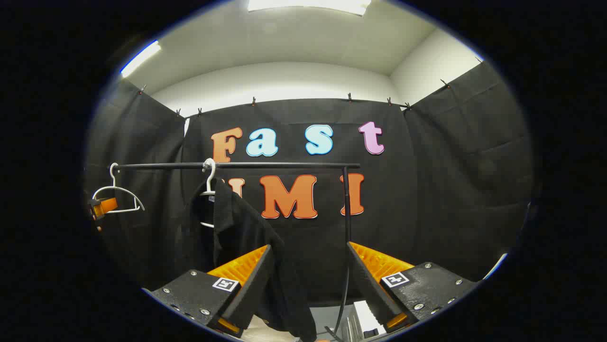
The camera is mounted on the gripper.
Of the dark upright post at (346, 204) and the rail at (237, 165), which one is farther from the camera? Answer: The dark upright post.
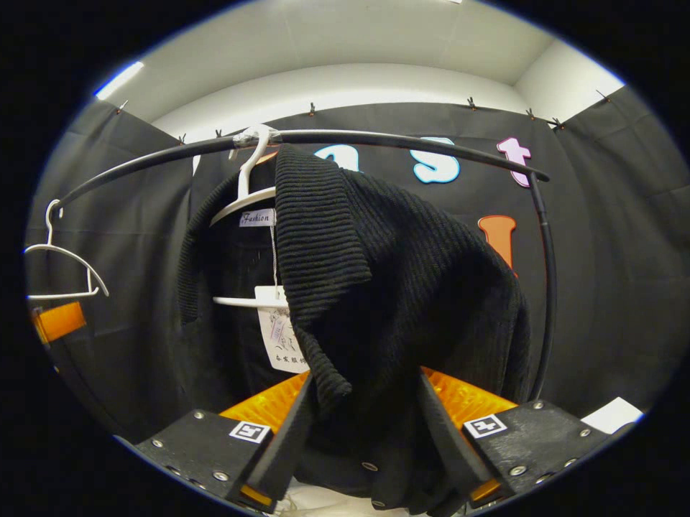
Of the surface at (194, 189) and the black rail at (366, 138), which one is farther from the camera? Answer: The surface at (194, 189).
